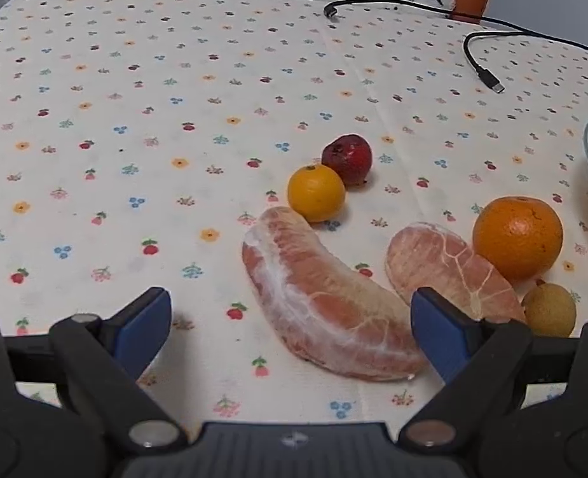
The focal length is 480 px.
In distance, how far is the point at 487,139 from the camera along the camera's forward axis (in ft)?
0.923

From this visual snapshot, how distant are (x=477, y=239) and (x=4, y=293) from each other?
0.642 feet

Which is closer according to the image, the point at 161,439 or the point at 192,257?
the point at 161,439

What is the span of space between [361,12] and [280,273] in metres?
0.339

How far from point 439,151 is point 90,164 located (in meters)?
0.193

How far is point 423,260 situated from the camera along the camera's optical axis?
0.611 ft

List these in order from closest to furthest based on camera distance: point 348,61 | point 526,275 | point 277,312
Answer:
point 277,312, point 526,275, point 348,61

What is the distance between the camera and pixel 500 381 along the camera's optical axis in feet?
0.258

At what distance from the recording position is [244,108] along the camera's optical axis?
26.8 cm

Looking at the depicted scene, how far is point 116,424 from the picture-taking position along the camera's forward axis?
0.209 ft

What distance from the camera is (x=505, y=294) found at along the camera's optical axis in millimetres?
171

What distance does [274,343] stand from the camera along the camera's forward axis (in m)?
0.169

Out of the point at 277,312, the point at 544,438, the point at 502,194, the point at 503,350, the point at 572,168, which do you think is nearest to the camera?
the point at 544,438

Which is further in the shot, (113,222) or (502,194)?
(502,194)

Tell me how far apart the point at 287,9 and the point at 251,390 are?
0.346 meters

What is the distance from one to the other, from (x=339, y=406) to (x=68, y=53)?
288 mm

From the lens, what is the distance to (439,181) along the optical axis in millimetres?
245

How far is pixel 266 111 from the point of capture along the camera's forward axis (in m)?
0.268

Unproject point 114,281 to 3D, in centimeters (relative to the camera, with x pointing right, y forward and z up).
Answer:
(-7.0, 17.5, -1.8)

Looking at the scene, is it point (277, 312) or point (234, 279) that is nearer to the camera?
point (277, 312)

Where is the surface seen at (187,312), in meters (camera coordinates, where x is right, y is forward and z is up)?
(-0.039, 0.171, -0.028)

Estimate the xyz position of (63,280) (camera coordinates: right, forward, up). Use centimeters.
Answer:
(-9.0, 17.1, -1.8)

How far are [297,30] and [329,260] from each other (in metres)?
0.249
